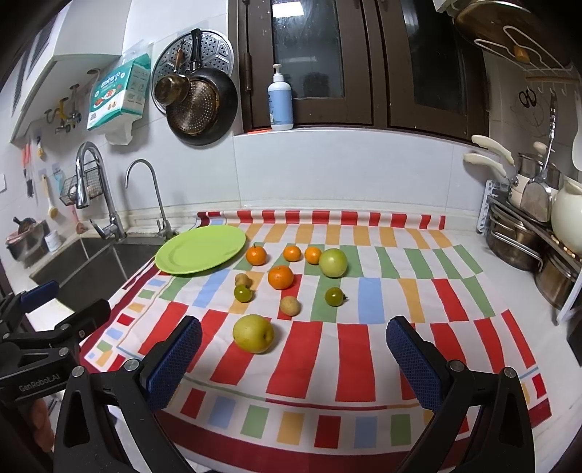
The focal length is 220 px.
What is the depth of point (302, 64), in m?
0.463
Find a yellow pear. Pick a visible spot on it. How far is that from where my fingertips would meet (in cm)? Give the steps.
Where the fingertips would meet: at (296, 312), depth ≈ 12.9 cm
Yellow pear: at (253, 334), depth ≈ 24.4 cm
Ahead = object depth - fingertip depth = 24.4 - 12.9 = 11.5 cm
Right of the fingertips ≈ -4.9 cm
Down from the fingertips ≈ 6.1 cm
Distance = √(ahead² + right² + down²) = √(11.5² + (-4.9)² + 6.1²) = 13.9 cm
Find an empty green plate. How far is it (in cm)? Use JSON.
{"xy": [200, 249], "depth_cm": 49.7}
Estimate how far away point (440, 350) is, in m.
0.229
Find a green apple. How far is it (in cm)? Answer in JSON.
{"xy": [333, 263], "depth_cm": 36.9}
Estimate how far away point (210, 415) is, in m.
0.180
